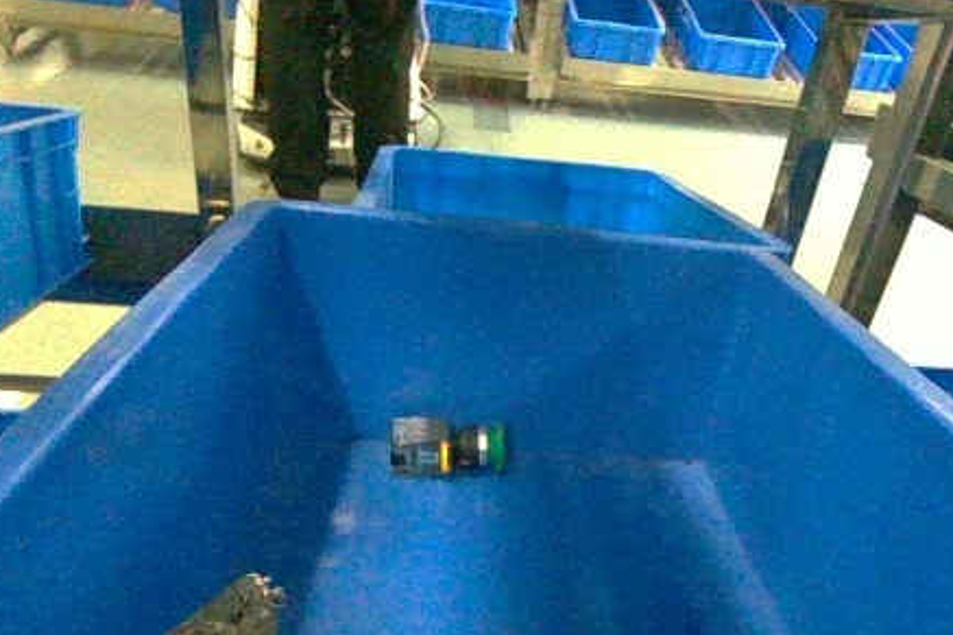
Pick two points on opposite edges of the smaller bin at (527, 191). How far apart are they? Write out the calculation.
Physical size ≈ 34.4 cm
Endpoints: (371, 172), (737, 217)
Size in pixels = √((737 − 371)² + (217 − 172)²) = 369 px
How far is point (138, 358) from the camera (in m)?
0.333
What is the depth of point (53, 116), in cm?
86.1
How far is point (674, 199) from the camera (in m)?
0.936
